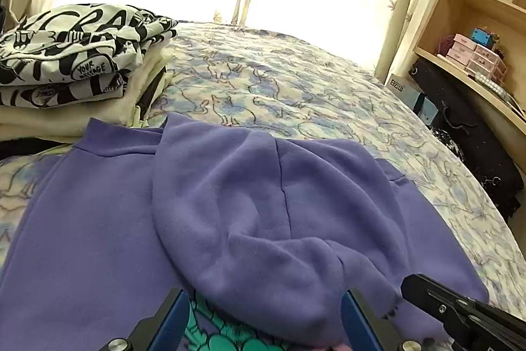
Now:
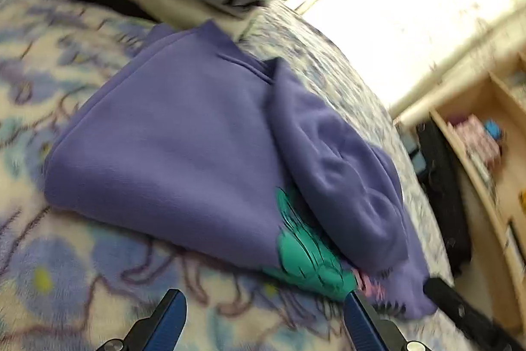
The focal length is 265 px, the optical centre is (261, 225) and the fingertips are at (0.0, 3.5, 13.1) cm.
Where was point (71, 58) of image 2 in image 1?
out of view
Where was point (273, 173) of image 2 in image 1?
[172, 286]
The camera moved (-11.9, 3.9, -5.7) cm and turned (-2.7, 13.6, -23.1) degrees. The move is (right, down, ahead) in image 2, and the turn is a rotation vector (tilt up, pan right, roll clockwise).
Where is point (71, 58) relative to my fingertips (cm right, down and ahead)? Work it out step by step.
Same point in image 1: out of view, so can't triangulate
Depth: about 14.3 cm
Right of the camera: about -15.9 cm
Down from the camera: about -13.9 cm
Offset = (right, down, depth) - fingertips = (-15.9, -13.9, 14.3) - (0.0, 3.5, 13.1) = (-15.9, -17.4, 1.2) cm
Between the fingers? no
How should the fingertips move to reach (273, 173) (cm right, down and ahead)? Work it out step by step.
Same point in image 1: (172, 286)
Lens distortion: small
Corrected for the turn = (172, 286) rotated by (2.7, -13.6, 23.1) degrees = (80, 222)
Parallax in x = 80 - 273 = -193 px
Pixels from centre = 80 - 261 = -181 px
Depth = (focal length * move right - pixels from centre * move ahead) / parallax = (265 * (-11.9) - (-181) * (-5.7)) / (-193) = (-3153.5 - 1031.7) / (-193) = -4185.2 / (-193) = 21.7 cm
Right of the camera = (x - centre x) * depth / focal length = (273 - 261) * 21.7 / 265 = 1.0 cm
Down from the camera = (y - centre y) * depth / focal length = (173 - 225) * 21.7 / 265 = -4.3 cm
Offset = (right, down, depth) - fingertips = (1.0, -4.3, 21.7) - (0.0, 3.5, 13.1) = (1.0, -7.8, 8.6) cm
Between the fingers? no
